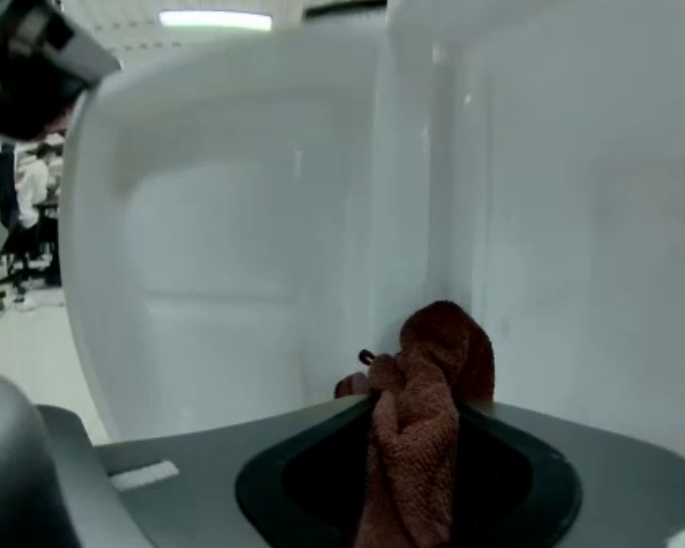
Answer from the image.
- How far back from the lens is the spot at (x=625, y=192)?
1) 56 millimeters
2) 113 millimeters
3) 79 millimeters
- 2)
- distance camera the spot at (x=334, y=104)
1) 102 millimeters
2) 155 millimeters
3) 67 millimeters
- 2)
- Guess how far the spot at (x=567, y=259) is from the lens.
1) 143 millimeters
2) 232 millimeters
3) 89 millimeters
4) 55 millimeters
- 1)
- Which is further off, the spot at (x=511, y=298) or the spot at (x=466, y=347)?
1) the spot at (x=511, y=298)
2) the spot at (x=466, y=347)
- 1)
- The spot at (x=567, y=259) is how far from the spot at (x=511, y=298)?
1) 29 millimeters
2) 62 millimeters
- 2)
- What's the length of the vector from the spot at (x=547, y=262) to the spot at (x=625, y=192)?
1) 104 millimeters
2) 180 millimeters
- 1)
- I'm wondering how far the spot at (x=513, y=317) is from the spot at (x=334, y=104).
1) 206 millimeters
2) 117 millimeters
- 1)
